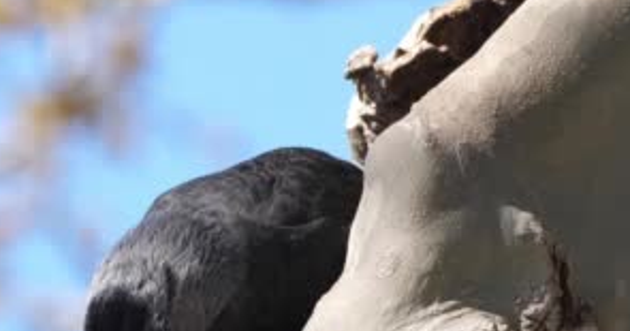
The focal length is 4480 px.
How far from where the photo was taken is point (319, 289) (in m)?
8.78

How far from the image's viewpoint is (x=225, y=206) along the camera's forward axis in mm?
8936

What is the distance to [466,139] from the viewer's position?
630 cm

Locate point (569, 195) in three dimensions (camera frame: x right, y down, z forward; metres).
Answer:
(0.36, 0.04, 6.40)

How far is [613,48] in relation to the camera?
639 cm

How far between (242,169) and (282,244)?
1.52 feet

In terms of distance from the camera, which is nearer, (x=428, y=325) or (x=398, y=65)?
(x=428, y=325)

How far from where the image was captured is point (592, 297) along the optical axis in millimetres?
6240

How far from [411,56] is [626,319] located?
1346 millimetres

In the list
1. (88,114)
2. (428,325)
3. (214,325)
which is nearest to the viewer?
(428,325)

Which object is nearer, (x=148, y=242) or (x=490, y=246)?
(x=490, y=246)

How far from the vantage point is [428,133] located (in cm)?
631

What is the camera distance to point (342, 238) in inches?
348

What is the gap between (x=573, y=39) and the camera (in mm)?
6366

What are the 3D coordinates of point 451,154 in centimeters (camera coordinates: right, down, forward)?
(19, -1, 625)

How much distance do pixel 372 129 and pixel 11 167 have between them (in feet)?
28.2

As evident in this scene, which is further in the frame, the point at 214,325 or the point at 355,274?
the point at 214,325

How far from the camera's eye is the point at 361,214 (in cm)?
640

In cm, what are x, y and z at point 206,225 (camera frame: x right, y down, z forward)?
(-22, 12, 888)

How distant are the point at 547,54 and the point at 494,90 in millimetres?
92

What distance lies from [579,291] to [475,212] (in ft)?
0.60

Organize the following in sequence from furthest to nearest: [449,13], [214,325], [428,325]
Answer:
[214,325], [449,13], [428,325]

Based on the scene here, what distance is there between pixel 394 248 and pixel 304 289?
2.54 meters
